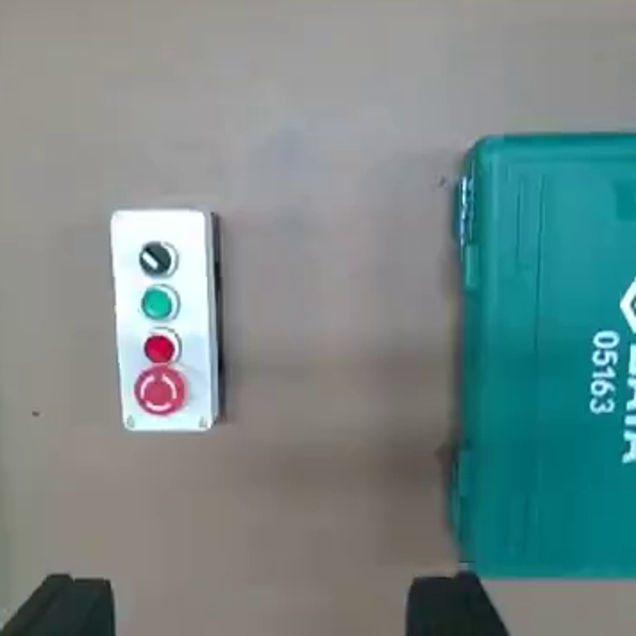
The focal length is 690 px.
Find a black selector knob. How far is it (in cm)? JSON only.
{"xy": [158, 259], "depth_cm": 50.8}
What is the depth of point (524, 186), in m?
0.490
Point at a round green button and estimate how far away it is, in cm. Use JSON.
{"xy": [158, 301], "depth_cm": 51.5}
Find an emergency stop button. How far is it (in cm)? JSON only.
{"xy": [163, 390], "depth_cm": 52.1}
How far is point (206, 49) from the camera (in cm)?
54.9
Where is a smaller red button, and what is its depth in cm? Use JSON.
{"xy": [158, 345], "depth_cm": 52.1}
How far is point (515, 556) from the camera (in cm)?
54.4
